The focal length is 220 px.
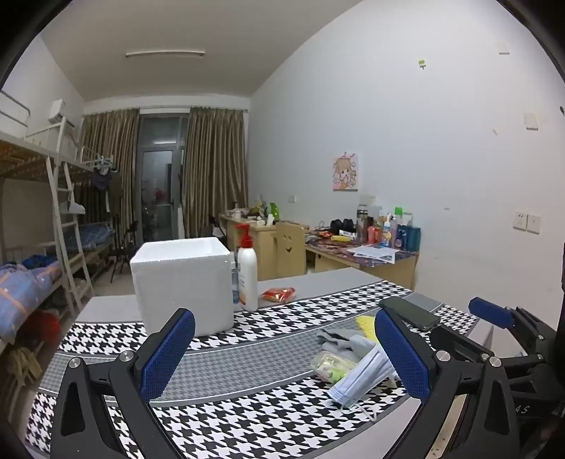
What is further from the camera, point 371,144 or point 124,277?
point 124,277

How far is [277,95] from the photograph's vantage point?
2.660m

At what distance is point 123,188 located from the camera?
2872mm

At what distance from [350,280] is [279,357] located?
1.421ft

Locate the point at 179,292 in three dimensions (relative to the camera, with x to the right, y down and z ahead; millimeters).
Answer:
(-178, 80, 334)

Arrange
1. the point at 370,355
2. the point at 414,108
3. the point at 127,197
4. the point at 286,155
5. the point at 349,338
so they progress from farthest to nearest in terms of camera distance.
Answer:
the point at 127,197
the point at 286,155
the point at 414,108
the point at 349,338
the point at 370,355

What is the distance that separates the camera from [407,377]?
68mm

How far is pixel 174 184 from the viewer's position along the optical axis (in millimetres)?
3479

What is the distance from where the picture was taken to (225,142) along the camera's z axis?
3.605 metres

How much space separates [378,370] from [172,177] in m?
4.107

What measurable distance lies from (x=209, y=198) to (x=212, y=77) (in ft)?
7.258

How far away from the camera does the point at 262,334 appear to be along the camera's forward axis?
1.302 ft

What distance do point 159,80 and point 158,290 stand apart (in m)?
3.988

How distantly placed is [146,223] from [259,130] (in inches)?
101.74

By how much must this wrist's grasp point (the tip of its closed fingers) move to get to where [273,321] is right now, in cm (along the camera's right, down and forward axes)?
(-2.4, 12.8, 32.0)

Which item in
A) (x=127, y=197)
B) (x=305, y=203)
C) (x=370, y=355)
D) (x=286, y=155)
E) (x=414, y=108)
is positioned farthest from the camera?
(x=127, y=197)

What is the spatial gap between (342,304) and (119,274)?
3195mm

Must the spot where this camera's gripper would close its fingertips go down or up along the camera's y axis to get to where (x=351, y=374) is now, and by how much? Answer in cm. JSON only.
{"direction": "down", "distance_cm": 12.3}

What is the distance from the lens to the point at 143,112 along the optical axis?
2.784 metres

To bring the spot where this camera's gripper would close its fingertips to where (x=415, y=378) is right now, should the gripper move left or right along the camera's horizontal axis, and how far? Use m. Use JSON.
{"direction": "right", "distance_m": 0.052}

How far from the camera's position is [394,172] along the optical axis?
1287 mm

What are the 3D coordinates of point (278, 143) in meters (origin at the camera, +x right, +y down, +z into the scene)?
(-0.075, -1.394, 2.727)

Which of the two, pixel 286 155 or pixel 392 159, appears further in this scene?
pixel 286 155

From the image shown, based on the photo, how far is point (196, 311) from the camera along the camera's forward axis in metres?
0.355

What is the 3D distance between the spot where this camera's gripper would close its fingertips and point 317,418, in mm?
200

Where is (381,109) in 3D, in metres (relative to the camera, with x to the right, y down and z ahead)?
(0.721, -1.008, 1.267)
